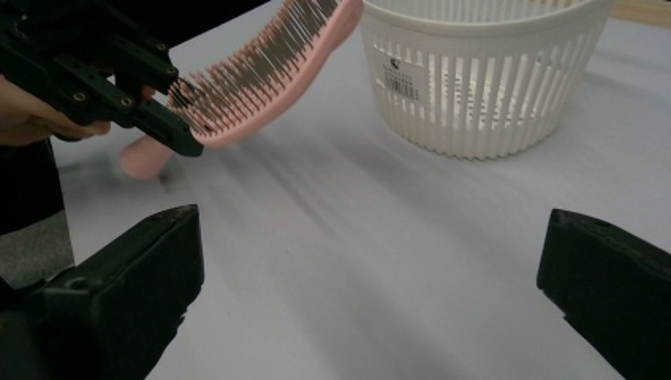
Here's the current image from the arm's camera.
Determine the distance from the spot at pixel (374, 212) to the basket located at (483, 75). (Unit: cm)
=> 10.6
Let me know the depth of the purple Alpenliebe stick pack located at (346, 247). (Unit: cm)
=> not in this picture
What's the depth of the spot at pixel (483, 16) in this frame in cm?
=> 27.4
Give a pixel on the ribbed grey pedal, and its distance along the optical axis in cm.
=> no ribbed grey pedal in this image
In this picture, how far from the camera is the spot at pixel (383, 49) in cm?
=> 22.1
